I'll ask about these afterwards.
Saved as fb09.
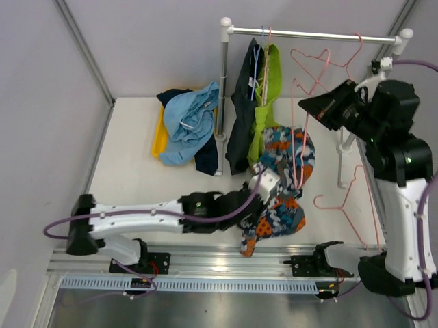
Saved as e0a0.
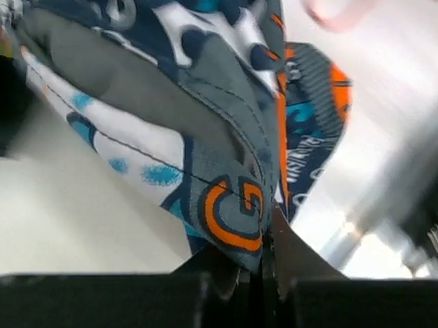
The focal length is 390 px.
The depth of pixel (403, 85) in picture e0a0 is 39.2 cm.
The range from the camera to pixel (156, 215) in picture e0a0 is 37.2 cm.
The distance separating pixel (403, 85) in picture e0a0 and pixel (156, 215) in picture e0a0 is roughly 28.4 cm.
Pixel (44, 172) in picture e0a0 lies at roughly 38.2 cm from the camera.
